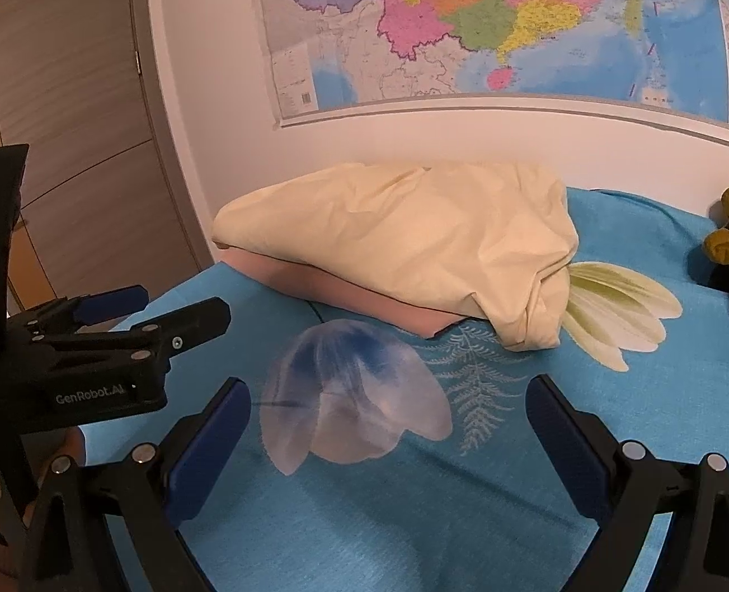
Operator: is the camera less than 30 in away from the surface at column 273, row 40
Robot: Yes
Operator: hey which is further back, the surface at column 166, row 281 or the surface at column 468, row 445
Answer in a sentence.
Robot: The surface at column 166, row 281 is more distant.
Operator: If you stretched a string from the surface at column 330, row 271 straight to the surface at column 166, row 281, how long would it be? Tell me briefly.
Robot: Straight line: 47.2 in.
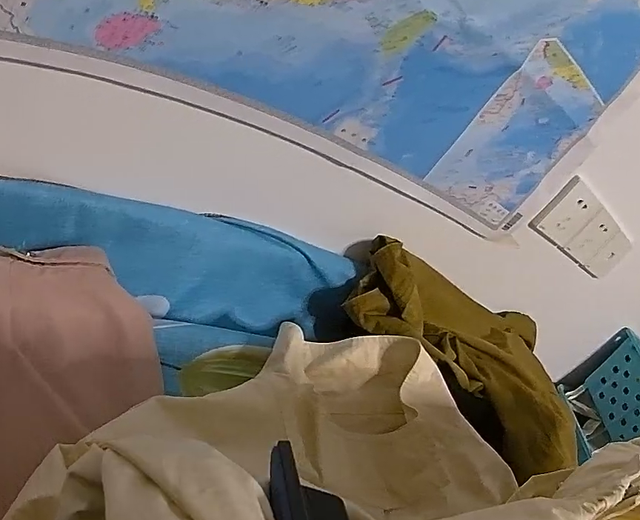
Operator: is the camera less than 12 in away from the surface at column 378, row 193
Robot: No
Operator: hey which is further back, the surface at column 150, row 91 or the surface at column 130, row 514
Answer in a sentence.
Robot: The surface at column 150, row 91 is more distant.
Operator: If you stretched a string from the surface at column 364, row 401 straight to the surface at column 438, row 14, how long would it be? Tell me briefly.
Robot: Straight line: 11.6 in.
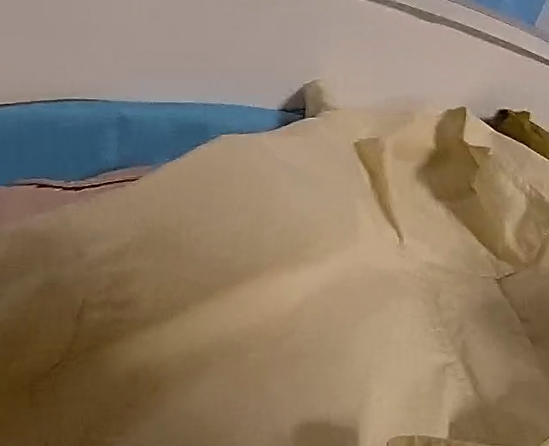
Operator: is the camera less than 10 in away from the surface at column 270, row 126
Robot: No
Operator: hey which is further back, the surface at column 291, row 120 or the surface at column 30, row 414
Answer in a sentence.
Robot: The surface at column 291, row 120 is more distant.
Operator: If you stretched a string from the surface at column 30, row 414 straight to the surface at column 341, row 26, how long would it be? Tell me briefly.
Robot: Straight line: 10.4 in.
